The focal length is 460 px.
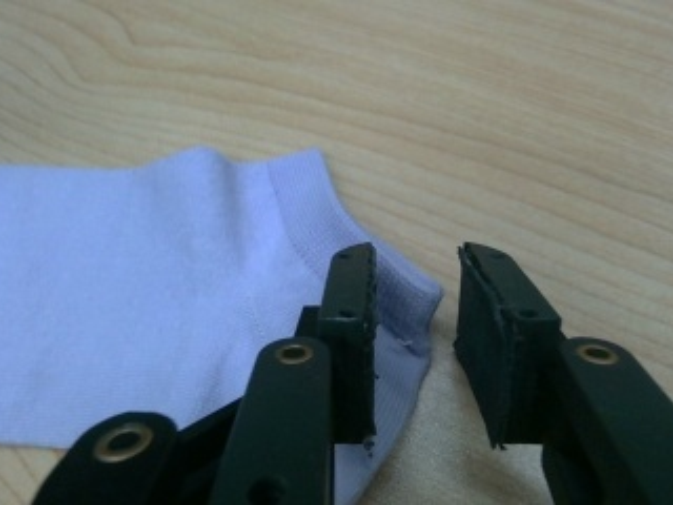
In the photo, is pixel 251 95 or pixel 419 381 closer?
pixel 419 381

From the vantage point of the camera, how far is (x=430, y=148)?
0.14 meters

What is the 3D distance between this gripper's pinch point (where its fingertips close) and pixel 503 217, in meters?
0.03

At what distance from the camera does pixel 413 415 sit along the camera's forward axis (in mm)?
96

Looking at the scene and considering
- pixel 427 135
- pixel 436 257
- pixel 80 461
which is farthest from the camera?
pixel 427 135

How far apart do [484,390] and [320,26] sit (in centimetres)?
15.3

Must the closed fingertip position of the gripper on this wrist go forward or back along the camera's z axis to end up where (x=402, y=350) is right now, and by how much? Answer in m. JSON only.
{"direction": "back", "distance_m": 0.019}

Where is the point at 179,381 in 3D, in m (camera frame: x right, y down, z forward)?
(-0.031, 0.026, 0.095)

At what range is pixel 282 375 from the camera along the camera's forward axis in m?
0.06

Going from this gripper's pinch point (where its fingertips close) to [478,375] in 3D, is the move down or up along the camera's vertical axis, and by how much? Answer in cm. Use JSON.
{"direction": "down", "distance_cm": 1.7}

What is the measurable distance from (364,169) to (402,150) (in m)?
0.01

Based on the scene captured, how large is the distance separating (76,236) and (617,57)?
177 millimetres

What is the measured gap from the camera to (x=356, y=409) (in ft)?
0.24

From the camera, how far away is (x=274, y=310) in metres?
0.10

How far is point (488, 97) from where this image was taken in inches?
5.79

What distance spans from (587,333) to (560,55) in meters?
0.10

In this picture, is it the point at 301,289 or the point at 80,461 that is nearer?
the point at 80,461

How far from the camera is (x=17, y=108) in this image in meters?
0.18

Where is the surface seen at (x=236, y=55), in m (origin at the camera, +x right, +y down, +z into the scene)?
(-0.037, -0.074, 0.176)

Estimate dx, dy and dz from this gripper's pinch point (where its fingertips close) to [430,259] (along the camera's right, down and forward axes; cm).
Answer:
(0.6, -0.4, 1.0)

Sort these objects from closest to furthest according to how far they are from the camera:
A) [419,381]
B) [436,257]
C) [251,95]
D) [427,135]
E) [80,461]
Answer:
1. [80,461]
2. [419,381]
3. [436,257]
4. [427,135]
5. [251,95]

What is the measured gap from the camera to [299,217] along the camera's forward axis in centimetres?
11.2

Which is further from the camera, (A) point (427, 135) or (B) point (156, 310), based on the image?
(A) point (427, 135)

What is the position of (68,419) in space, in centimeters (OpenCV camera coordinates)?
(-5.3, 3.3, 9.5)

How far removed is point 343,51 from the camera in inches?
6.64

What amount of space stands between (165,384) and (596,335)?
9.7 centimetres

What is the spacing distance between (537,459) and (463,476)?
0.02 meters
